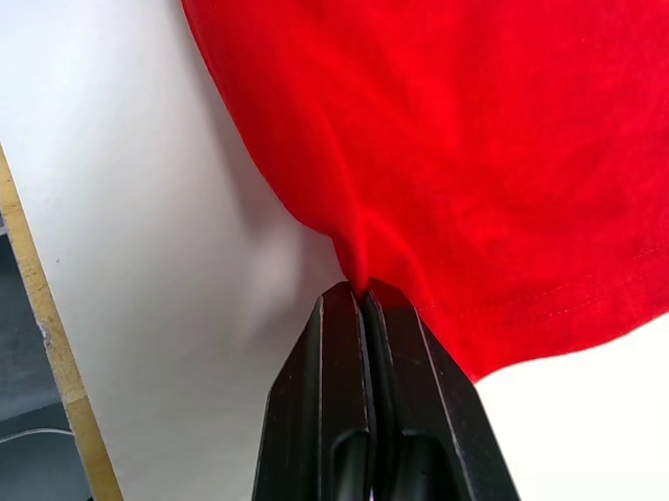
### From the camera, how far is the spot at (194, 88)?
4.8 inches.

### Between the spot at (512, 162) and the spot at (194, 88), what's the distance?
3.8 inches.

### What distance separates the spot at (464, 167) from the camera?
4.6 inches.

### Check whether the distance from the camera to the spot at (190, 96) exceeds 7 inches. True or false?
False.

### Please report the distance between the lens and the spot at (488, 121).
4.8 inches.

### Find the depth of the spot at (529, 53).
4.9 inches.

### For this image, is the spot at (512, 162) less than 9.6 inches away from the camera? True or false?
True.

